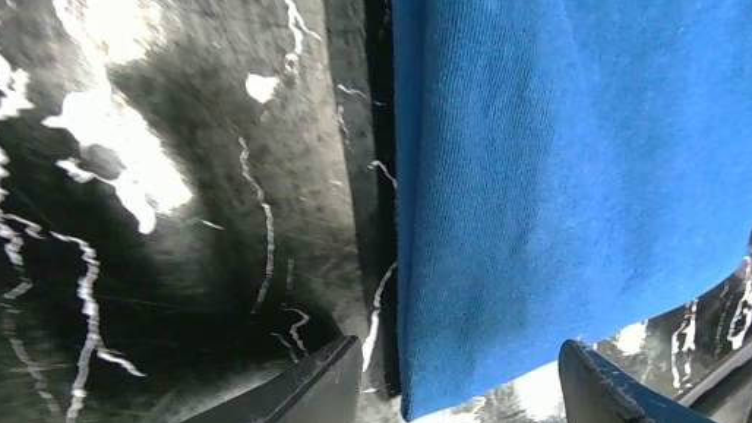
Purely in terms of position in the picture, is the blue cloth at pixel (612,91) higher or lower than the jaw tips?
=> Higher
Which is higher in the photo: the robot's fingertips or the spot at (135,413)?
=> The robot's fingertips
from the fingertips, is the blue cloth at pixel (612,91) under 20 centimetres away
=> Yes
